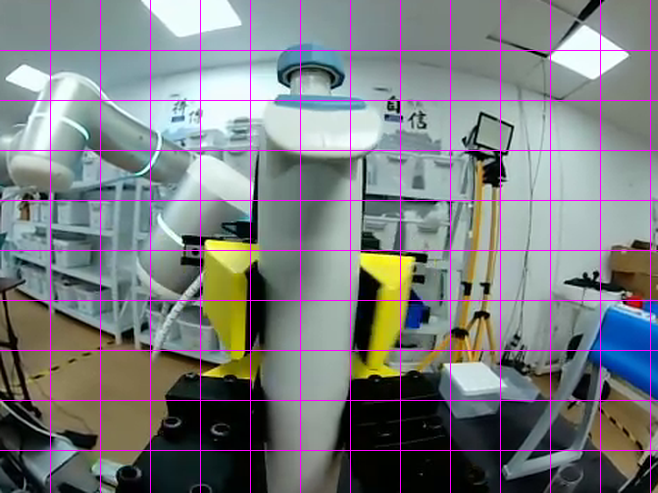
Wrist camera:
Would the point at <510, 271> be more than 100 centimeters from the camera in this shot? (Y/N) Y.
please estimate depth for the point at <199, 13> 151 centimeters.
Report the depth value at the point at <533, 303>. 222 centimeters.
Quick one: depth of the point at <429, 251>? 172 centimeters.
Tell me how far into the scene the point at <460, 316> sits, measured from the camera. 167 centimeters.
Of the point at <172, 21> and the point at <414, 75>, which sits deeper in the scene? The point at <414, 75>.
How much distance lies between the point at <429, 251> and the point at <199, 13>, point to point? 230 centimeters.
